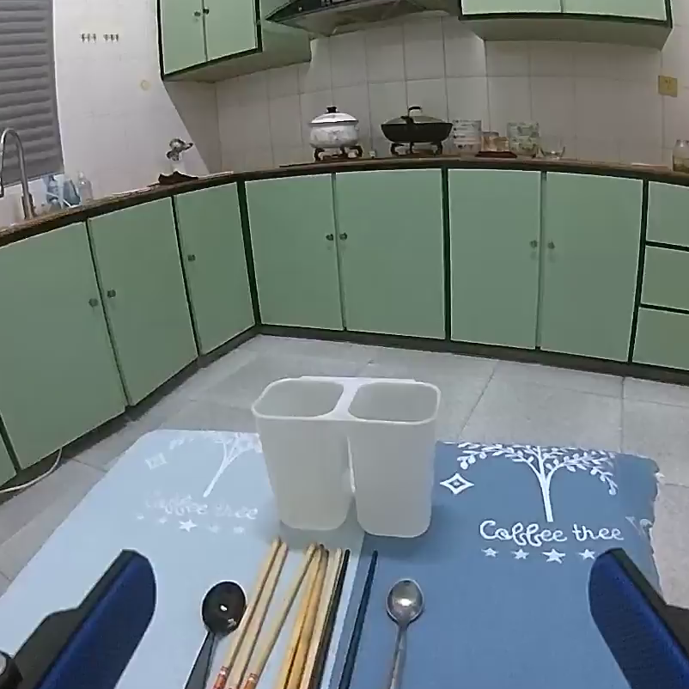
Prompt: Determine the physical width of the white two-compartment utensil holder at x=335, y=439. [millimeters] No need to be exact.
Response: 142 mm

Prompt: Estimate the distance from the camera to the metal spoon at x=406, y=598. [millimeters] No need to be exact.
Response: 388 mm

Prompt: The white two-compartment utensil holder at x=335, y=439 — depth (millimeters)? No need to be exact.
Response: 421 mm

